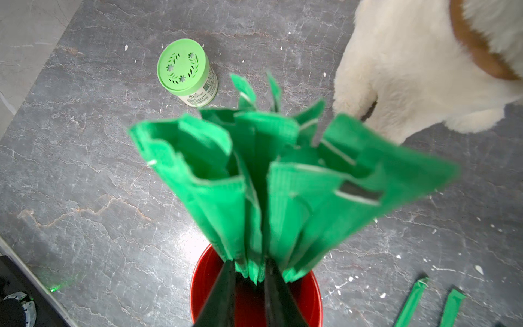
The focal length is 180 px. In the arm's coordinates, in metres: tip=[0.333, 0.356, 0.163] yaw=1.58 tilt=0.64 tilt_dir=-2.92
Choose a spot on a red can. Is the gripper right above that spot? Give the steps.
Red can: at (207, 267)
Spot straight below the gripper: (271, 225)
Offset right in the image ≈ -0.043 m
Offset up in the image ≈ -0.018 m
Image right, in the arm's axes = (cos(yaw), sin(yaw)) = (cos(1.58), sin(1.58)) = (-0.009, 1.000)
Image up, in the arm's axes = (-sin(yaw), cos(yaw)) = (-1.000, -0.009)
Move = offset right × image right + offset up × image up = -0.043 × (-0.009, 1.000) + (-0.018) × (-1.000, -0.009) = (0.018, -0.043) m
New position = tip + move = (0.333, 0.356) + (0.018, -0.043) = (0.351, 0.313) m
Distance to move = √(0.018² + (-0.043)²) = 0.047 m
Lined up (within 0.02 m)? 0.047 ≥ 0.02, so no
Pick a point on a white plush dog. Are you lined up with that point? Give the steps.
White plush dog: at (416, 63)
Spot straight below the gripper: (271, 225)
Offset right in the image ≈ 0.120 m
Offset up in the image ≈ 0.128 m
Image right, in the arm's axes = (cos(yaw), sin(yaw)) = (cos(1.58), sin(1.58)) = (-0.009, 1.000)
Image up, in the arm's axes = (-sin(yaw), cos(yaw)) = (-1.000, -0.009)
Move = offset right × image right + offset up × image up = 0.120 × (-0.009, 1.000) + 0.128 × (-1.000, -0.009) = (-0.129, 0.119) m
New position = tip + move = (0.333, 0.356) + (-0.129, 0.119) = (0.204, 0.475) m
Distance to move = √((-0.129)² + 0.119²) = 0.176 m
Lined up (within 0.02 m)? 0.176 ≥ 0.02, so no
